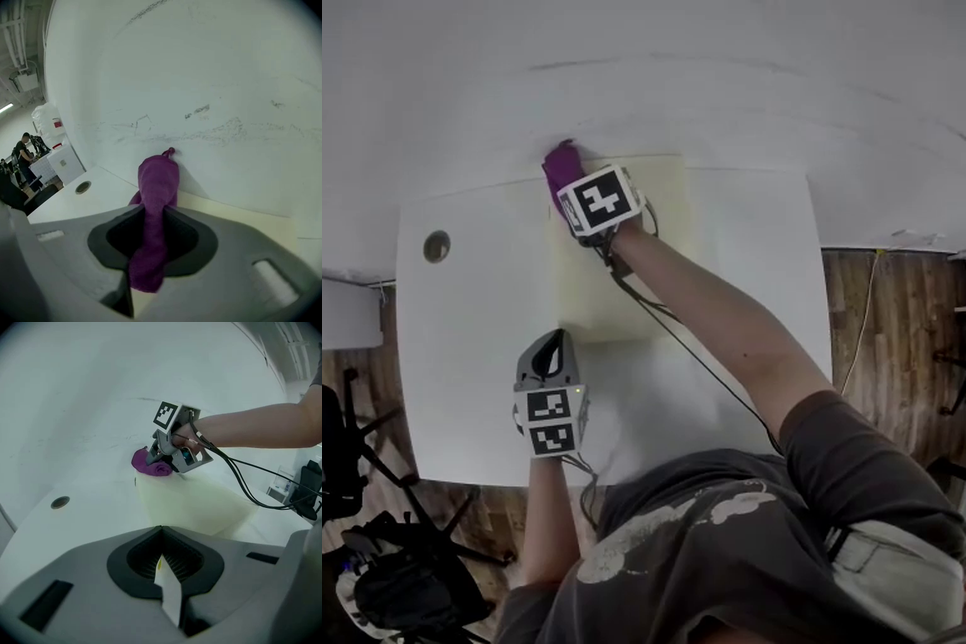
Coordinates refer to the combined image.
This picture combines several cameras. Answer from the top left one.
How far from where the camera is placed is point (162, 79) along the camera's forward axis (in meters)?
0.079

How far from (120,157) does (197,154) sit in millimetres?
175

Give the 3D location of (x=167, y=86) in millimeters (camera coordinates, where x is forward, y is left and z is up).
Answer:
(81, -8, 75)

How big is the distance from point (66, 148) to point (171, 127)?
1.187 meters

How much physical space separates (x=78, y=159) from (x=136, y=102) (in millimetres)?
1177

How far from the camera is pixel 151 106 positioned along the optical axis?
104 millimetres

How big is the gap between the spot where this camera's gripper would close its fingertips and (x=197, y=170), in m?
0.075

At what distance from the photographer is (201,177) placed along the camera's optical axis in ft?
0.386

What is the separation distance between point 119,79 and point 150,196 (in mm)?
161

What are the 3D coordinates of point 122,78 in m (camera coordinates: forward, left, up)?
(0.098, 0.051, 0.114)

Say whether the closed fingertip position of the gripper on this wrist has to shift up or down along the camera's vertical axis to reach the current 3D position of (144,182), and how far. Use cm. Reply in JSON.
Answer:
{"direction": "up", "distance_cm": 2.4}

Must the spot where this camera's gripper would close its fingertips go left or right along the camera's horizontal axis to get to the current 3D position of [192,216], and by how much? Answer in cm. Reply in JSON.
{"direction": "right", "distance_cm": 4.8}

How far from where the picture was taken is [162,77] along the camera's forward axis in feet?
0.255

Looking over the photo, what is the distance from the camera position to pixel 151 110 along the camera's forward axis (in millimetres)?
106

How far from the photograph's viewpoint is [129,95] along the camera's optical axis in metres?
0.109

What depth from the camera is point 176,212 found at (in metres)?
0.091

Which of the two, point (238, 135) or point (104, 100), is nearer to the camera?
point (238, 135)

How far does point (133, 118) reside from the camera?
12.8cm

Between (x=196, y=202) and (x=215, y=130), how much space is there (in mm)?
106

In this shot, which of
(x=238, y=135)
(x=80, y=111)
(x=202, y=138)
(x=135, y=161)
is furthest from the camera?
(x=80, y=111)

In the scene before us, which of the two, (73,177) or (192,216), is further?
(73,177)

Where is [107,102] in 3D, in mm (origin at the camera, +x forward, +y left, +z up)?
(138, 94, 106)

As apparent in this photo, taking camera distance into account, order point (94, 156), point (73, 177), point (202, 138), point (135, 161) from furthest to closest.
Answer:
1. point (73, 177)
2. point (94, 156)
3. point (135, 161)
4. point (202, 138)

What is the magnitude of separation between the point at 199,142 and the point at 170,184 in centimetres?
5.9

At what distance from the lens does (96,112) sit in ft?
0.572

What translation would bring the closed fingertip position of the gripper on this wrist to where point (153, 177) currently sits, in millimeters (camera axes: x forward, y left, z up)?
(7, -9, 30)

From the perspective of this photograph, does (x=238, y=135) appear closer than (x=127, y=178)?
Yes
